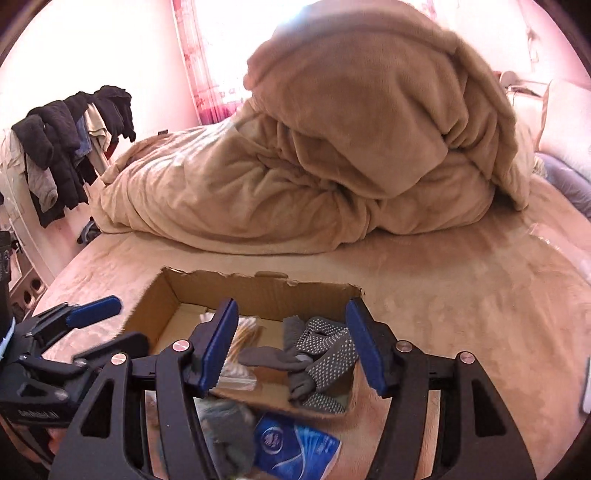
Operator: Which object has the greater depth, the surface at [277, 202] or the open cardboard box located at [259, 291]?
Robot: the surface at [277, 202]
Operator: Which object has the greater depth, the surface at [296, 54] or the surface at [147, 109]?
Robot: the surface at [147, 109]
Operator: Which object has the greater depth, the surface at [156, 99] or the surface at [390, 131]?
Robot: the surface at [156, 99]
Operator: Which object has the greater depth, the surface at [319, 290] or the surface at [169, 204]?
Robot: the surface at [169, 204]
Operator: What is the direct line distance between the open cardboard box located at [259, 291] and the surface at [156, 99]? Don't use digits.
Robot: two thousand seven hundred eighty millimetres
Operator: If you measured straight from the surface at [390, 131] to the surface at [169, 204] with a ruler, what would you get? Don't use digits.
Robot: four hundred fourteen millimetres
Operator: How far does the surface at [319, 290] sit from the surface at [296, 54]? Don't use digits.
Robot: two hundred forty-nine millimetres
